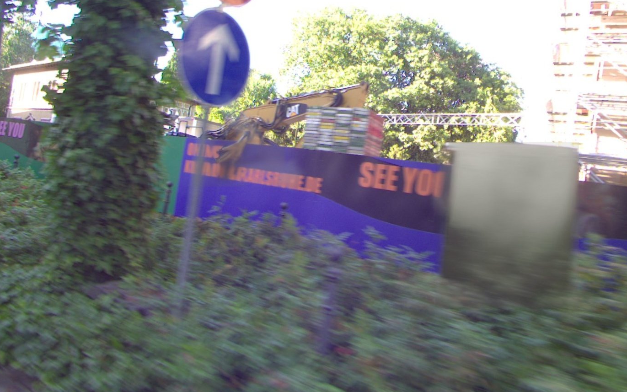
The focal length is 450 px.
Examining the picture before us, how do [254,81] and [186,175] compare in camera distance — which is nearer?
[254,81]

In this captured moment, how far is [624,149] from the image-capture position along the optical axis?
16.0 meters

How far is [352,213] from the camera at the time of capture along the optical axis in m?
6.72

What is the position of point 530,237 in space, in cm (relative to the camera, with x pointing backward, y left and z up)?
(-563, -277, -51)

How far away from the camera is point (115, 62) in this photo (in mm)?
3773

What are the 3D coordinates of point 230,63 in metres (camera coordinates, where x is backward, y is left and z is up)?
(-2.88, 0.52, 0.81)

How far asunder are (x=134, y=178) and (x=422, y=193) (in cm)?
387

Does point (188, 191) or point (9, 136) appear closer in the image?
point (188, 191)

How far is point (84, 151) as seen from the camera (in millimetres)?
3594

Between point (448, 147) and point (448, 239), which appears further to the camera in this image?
point (448, 147)

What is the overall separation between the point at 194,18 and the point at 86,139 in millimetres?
1623

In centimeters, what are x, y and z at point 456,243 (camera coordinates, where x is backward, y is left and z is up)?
(-599, -193, -62)

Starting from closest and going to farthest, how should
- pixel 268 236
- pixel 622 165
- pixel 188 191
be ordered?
1. pixel 268 236
2. pixel 188 191
3. pixel 622 165

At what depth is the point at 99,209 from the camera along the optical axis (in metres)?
3.73

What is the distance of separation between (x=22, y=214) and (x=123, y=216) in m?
2.56

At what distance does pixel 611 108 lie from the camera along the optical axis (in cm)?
1570

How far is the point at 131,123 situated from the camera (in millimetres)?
3789

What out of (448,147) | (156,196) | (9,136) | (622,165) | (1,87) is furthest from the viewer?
(1,87)

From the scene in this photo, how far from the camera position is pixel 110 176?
12.1 feet

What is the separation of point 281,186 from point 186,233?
160 cm

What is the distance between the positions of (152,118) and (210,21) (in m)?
1.55

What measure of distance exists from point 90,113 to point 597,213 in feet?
18.2

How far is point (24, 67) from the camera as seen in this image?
52516mm
